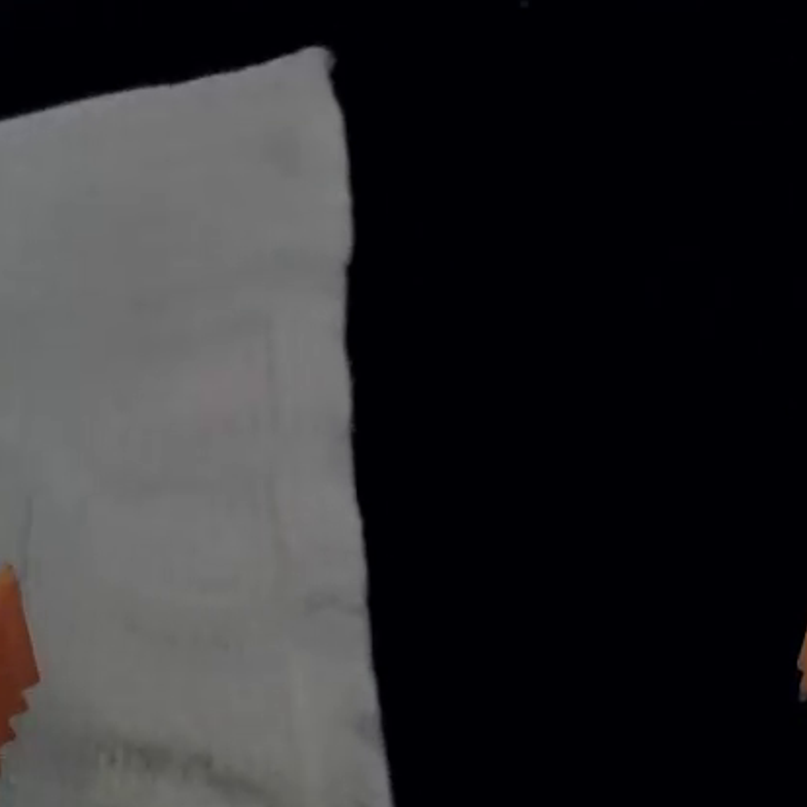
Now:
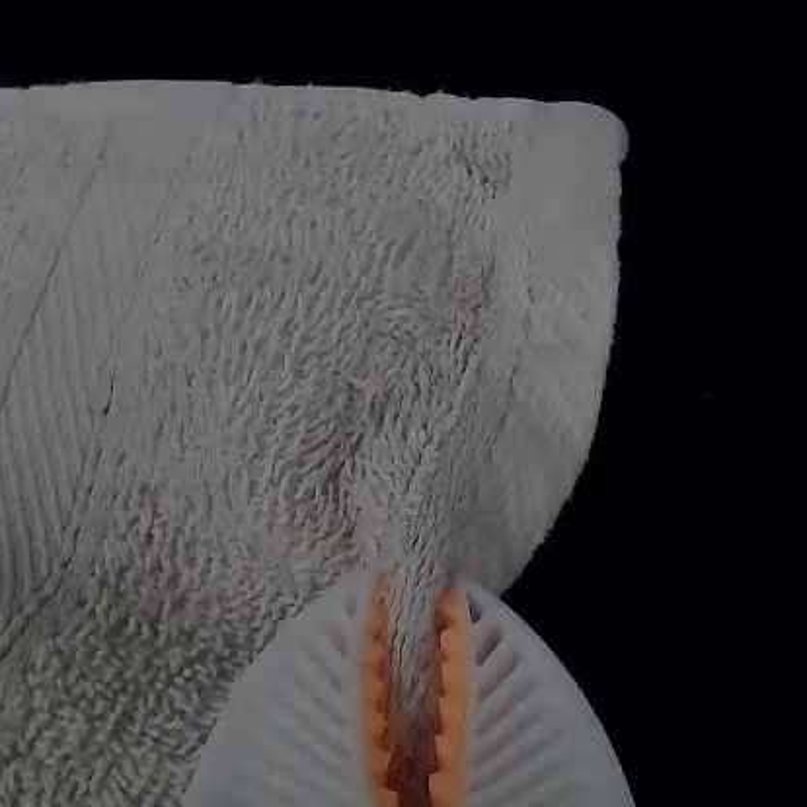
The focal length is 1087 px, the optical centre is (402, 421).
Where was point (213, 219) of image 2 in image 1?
[158, 143]
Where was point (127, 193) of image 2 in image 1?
[114, 141]
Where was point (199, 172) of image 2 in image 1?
[147, 125]
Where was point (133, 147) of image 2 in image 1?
[111, 120]
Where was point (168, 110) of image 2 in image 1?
[124, 101]
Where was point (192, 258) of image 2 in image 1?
[151, 160]
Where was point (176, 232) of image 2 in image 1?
[141, 152]
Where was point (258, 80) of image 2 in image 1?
[164, 81]
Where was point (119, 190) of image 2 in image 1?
[109, 140]
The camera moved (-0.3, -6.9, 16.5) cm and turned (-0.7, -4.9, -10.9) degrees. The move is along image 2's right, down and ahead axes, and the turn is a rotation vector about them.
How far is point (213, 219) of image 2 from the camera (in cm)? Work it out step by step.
Match in image 1: (158, 143)
Lens distortion: too large to triangulate
Depth by eye ≈ 14.8 cm
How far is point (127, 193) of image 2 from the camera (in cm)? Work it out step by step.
Match in image 1: (114, 141)
Lens distortion: too large to triangulate
Depth by eye ≈ 15.3 cm
